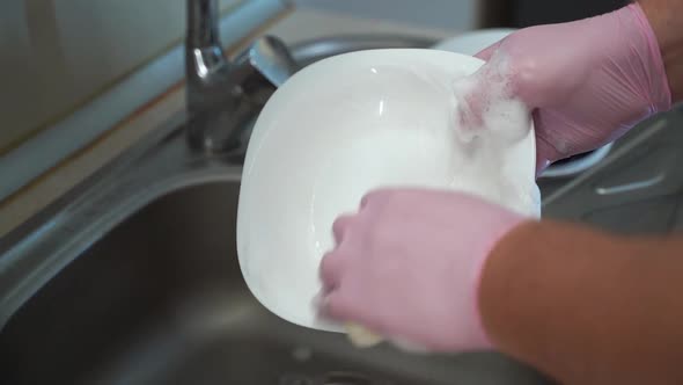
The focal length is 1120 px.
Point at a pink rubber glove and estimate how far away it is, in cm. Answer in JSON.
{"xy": [413, 266], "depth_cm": 62.3}
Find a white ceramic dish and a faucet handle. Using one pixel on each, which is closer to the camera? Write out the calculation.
White ceramic dish: pixel (353, 160), depth ≈ 77.0 cm
Faucet handle: pixel (270, 59), depth ≈ 94.5 cm
Depths: 77.0 < 94.5
Answer: white ceramic dish
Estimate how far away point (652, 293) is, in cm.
56.1
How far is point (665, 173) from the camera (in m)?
1.001
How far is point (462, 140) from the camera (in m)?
0.760
